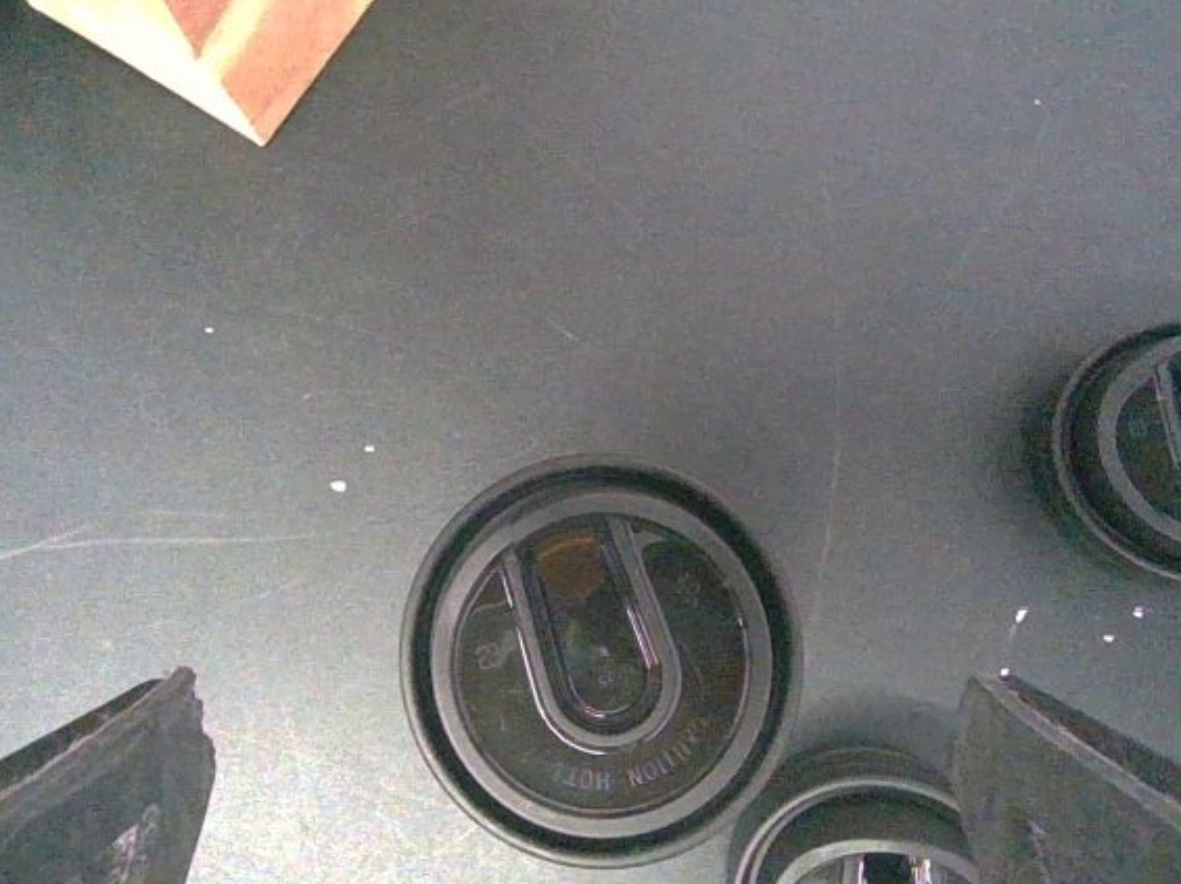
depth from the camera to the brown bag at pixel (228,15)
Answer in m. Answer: around 0.271 meters
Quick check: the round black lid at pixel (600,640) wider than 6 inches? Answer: no
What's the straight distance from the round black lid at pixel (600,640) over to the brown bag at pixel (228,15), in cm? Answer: around 24.0 centimeters
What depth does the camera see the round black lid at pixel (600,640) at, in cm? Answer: around 17.3 centimeters
